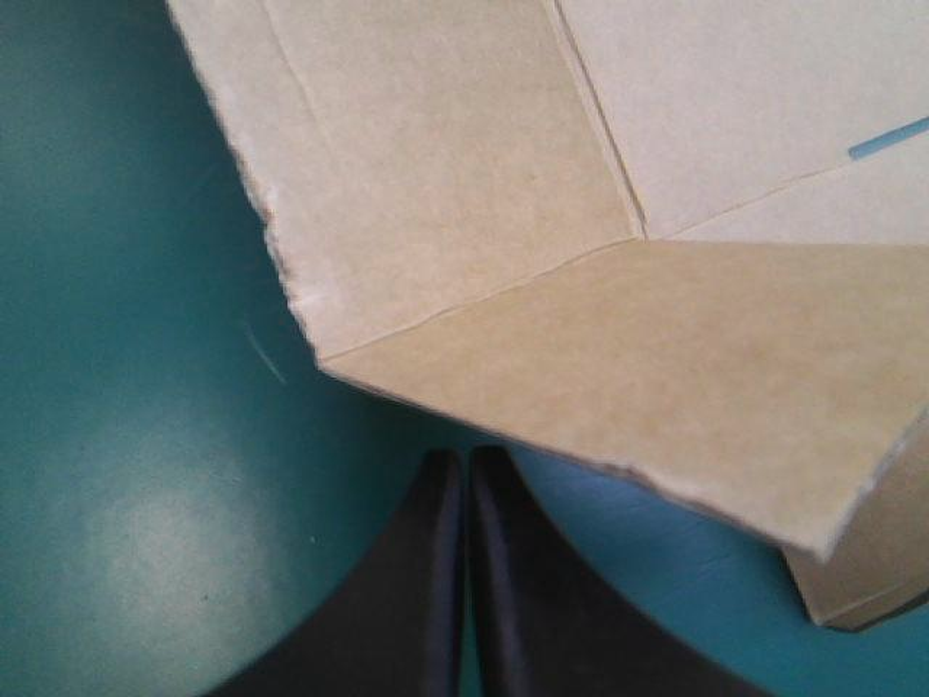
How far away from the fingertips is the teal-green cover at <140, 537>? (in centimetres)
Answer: I estimate 10.4 cm.
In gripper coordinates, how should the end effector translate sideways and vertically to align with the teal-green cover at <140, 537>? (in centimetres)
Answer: You'd move 8.0 cm to the left and 4.4 cm down.
